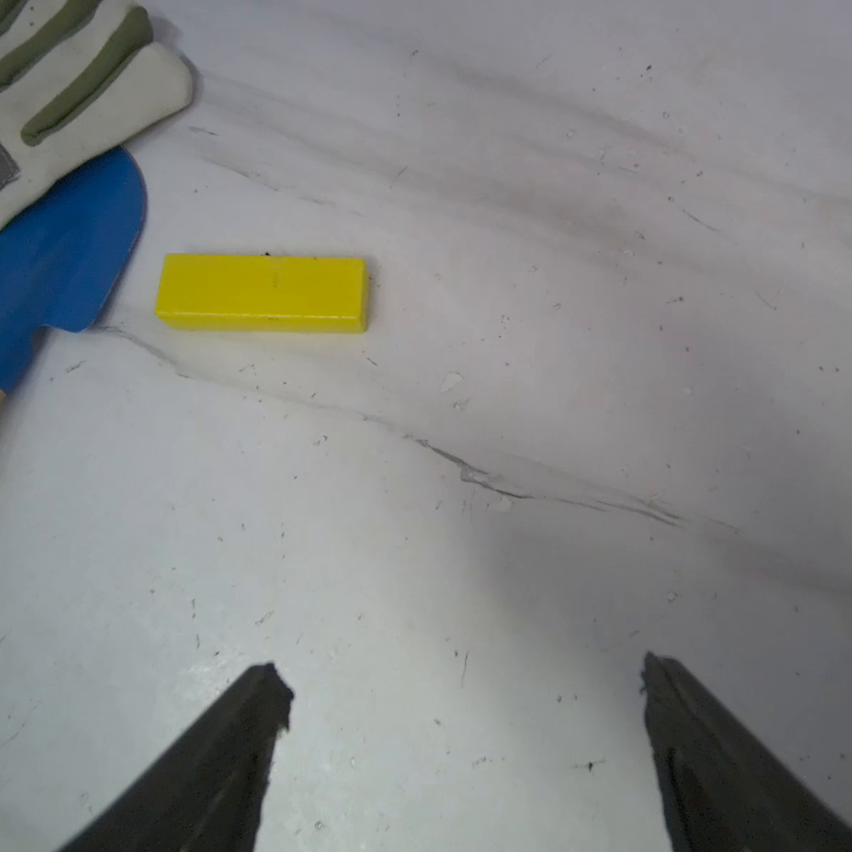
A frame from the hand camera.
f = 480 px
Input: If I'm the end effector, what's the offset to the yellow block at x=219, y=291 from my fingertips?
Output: Left 11.1cm, up 4.0cm, forward 15.4cm.
